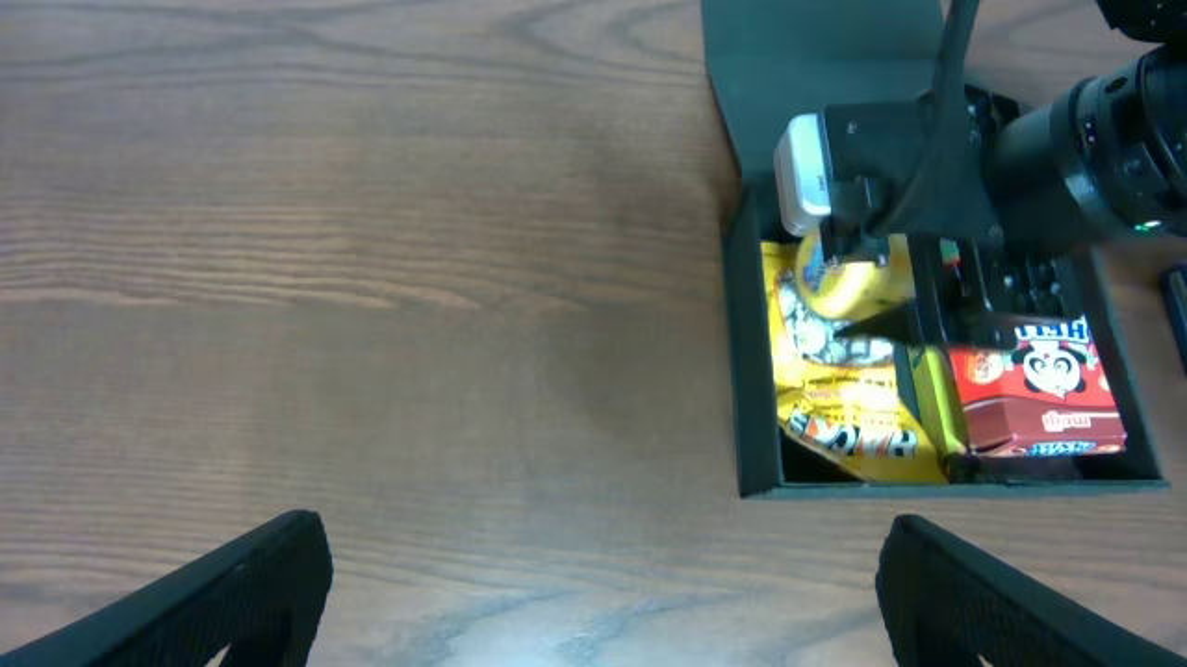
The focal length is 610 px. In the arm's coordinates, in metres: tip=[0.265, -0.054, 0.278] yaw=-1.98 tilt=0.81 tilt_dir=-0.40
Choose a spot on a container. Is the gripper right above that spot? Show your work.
Container: at (750, 380)
Where the gripper would land: (597, 552)
Error right in the picture ≈ 0.088 m
Error up in the picture ≈ 0.096 m
Picture right, in the arm's axes = (cos(yaw), sin(yaw)) = (cos(-1.98), sin(-1.98)) = (-0.398, -0.917)
Picture up, in the arm's axes = (-sin(yaw), cos(yaw)) = (0.917, -0.398)
Move = error right * picture right + error up * picture up = 0.088 * (-0.398, -0.917) + 0.096 * (0.917, -0.398) = (0.053, -0.119) m
New position = tip + move = (0.265, -0.054) + (0.053, -0.119) = (0.318, -0.173) m
Length of the move = sqrt(0.053^2 + (-0.119)^2) = 0.130 m
Lined up (within 0.02 m)? 0.130 >= 0.02, so no
